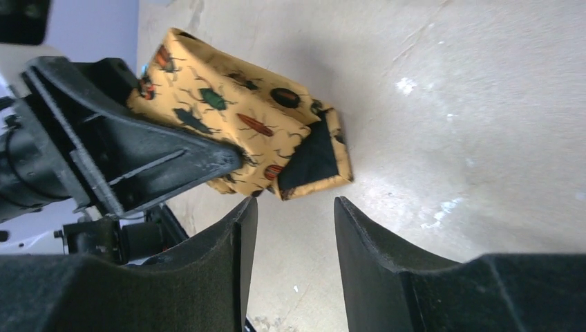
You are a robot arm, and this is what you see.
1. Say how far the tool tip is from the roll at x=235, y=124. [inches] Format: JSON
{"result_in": 2.5}
